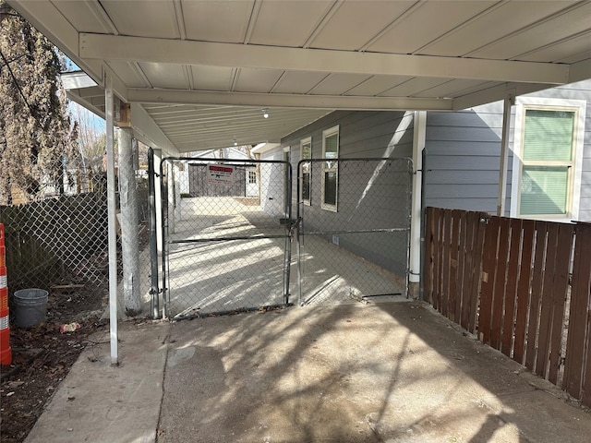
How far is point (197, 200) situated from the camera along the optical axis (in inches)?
981

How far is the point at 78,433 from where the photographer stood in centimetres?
237

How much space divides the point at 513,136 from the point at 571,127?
1024 mm

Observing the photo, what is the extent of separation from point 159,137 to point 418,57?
5130mm

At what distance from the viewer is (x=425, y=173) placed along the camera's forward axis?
483 cm

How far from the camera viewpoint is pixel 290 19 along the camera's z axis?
251 cm

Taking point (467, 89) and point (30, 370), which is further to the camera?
point (467, 89)

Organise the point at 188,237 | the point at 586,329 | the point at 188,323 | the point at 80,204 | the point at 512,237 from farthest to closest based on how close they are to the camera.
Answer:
the point at 188,237, the point at 80,204, the point at 188,323, the point at 512,237, the point at 586,329

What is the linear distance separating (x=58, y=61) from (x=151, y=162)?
6.36 m

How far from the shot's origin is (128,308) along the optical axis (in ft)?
14.0

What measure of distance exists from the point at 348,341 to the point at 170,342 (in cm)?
174

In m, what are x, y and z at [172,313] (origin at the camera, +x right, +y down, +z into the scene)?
(-1.43, 1.06, 4.38)

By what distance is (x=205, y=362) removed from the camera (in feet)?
10.8

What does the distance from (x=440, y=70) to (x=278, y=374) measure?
2883 mm

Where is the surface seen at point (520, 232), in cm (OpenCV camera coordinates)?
(194, 9, 327)

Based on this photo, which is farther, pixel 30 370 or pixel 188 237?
pixel 188 237

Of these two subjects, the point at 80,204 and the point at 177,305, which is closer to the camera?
the point at 177,305

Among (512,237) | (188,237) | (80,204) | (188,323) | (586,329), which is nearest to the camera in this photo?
(586,329)

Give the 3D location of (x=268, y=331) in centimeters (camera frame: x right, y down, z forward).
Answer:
(-28, 115, 395)

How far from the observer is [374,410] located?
2629mm

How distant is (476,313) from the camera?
3883 mm

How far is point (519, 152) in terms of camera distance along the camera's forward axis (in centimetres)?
536

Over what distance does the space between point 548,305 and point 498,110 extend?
3468 mm
